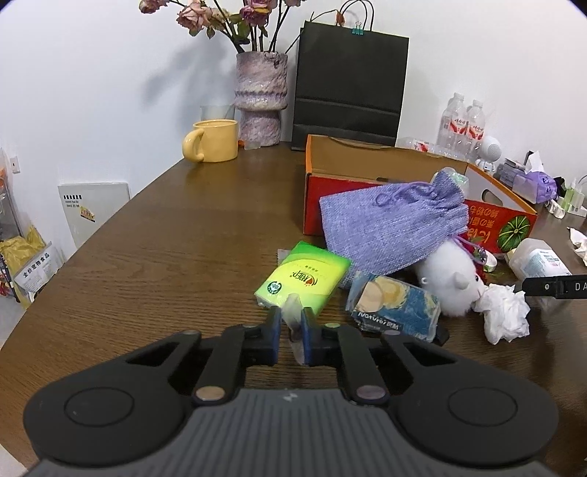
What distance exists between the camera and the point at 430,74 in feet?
1.945

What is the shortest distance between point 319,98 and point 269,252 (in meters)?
0.461

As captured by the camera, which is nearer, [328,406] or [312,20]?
[328,406]

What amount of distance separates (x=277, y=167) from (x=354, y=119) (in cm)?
24.1

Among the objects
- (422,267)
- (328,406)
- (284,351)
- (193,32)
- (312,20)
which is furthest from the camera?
(312,20)

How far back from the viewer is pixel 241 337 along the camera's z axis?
90 mm

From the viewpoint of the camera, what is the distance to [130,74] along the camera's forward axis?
2.059 feet

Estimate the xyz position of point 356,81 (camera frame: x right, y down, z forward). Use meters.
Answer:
(0.149, -0.382, 0.542)

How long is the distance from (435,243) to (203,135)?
1.513 feet

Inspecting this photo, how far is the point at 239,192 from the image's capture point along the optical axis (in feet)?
1.319

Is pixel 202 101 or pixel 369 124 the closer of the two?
pixel 369 124

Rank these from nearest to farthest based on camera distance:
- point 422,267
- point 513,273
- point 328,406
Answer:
1. point 328,406
2. point 422,267
3. point 513,273

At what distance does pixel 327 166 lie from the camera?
484mm

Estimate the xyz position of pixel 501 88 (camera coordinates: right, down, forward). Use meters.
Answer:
(0.657, -0.494, 0.562)

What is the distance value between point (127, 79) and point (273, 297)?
0.879 m

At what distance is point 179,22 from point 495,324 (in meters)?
0.689

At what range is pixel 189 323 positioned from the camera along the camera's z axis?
0.194 m

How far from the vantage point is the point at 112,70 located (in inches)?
24.15

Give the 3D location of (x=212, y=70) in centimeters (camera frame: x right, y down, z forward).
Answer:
(-22.6, -49.4, 63.7)

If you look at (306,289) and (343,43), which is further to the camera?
(343,43)

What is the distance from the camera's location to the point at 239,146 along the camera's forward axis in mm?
638

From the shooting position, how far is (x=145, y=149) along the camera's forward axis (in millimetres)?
769

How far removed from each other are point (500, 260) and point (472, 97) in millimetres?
619
